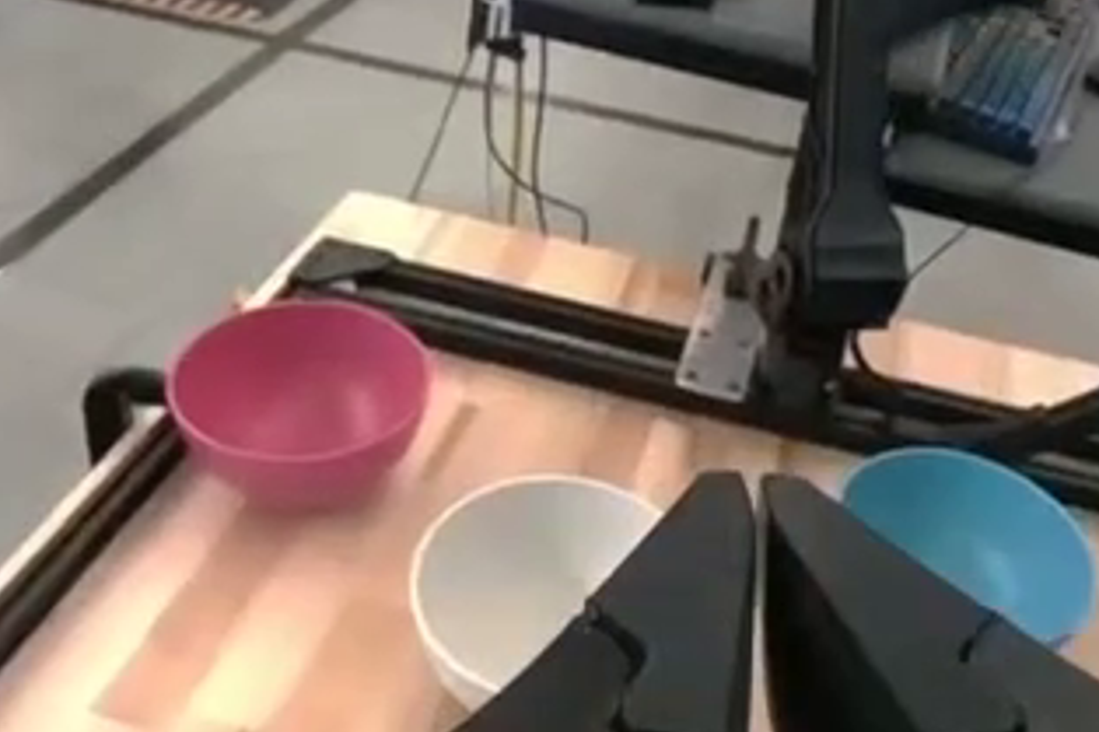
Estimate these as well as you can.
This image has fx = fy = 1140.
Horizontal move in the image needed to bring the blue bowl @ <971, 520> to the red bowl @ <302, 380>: left.
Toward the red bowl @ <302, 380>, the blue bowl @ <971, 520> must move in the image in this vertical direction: up.
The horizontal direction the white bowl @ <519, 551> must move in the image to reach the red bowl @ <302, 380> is left.
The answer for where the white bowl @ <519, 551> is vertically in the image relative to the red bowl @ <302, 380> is down.
